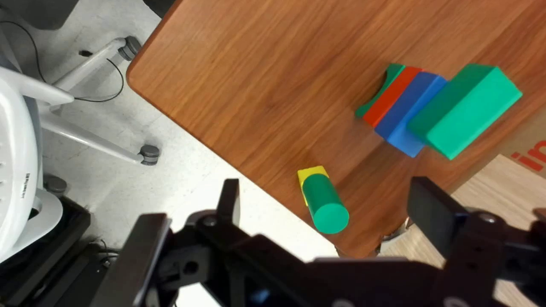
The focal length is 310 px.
the move from the green cylindrical block at [326, 204] to the yellow block at [310, 172] in camera left/right, up/down, forward/back?
Answer: Left by 0.3 centimetres, up by 2.2 centimetres, forward by 7.6 centimetres
I need to know whether the green cylindrical block at [326, 204] is too wide for fingers that open to 4 centimetres. Is it? (yes/no)
Answer: No
